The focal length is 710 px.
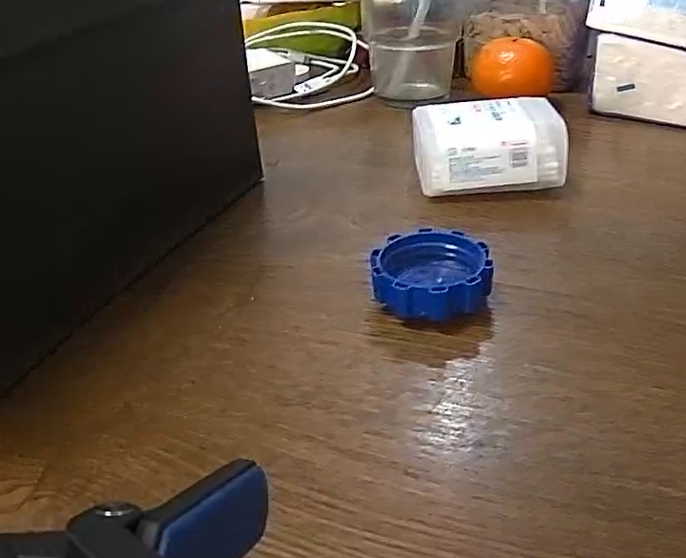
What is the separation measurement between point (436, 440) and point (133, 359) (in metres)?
0.137

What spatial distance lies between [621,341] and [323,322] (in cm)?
12.8

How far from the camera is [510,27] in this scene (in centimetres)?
56.3

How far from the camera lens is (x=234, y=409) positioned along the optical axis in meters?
0.267

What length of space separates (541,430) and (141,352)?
0.557ft

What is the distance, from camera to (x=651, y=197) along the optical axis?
39.7 cm

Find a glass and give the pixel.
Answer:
(407, 46)

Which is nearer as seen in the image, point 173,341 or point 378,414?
point 378,414

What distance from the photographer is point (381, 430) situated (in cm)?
25.1

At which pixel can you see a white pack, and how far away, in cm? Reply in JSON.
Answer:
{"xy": [491, 148], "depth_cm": 38.3}

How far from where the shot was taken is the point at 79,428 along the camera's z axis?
0.862ft

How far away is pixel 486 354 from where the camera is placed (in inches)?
11.13

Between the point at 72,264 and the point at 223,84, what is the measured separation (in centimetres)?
14.0

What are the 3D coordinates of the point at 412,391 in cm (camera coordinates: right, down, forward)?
(2.6, 4.3, 26.8)

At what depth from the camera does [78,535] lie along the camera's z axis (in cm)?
9.0

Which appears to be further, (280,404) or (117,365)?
(117,365)

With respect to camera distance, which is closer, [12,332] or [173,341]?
[12,332]

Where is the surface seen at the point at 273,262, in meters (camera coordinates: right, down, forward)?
(-0.035, -0.008, 0.358)

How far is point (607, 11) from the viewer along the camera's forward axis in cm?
47.8
